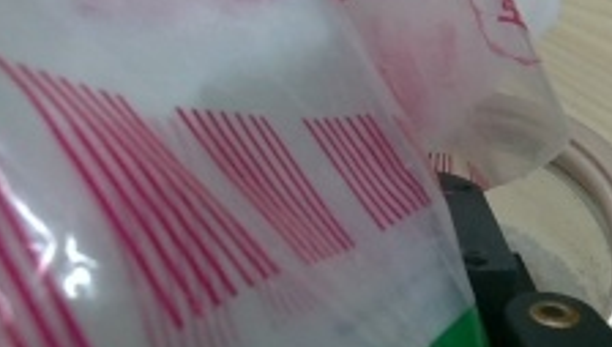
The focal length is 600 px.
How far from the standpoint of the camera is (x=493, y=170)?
12.1 cm

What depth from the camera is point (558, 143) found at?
113 mm

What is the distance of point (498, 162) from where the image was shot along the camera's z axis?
0.395 ft

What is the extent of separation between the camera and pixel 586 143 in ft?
0.367

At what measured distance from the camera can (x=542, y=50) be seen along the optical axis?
266 mm

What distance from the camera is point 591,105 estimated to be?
0.796ft

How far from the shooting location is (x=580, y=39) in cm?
26.6

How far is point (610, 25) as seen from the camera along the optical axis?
267 mm
